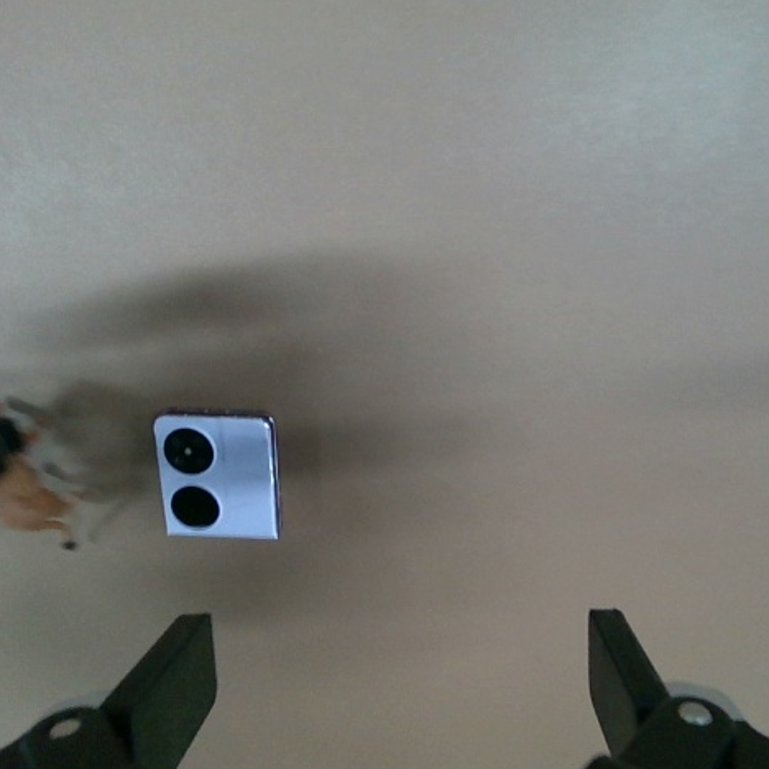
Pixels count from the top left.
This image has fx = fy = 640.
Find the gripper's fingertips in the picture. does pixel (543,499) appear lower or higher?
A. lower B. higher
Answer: B.
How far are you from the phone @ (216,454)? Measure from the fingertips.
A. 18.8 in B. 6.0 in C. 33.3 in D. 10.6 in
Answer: D.
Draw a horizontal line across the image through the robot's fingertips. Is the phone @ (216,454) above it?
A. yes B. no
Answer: A.
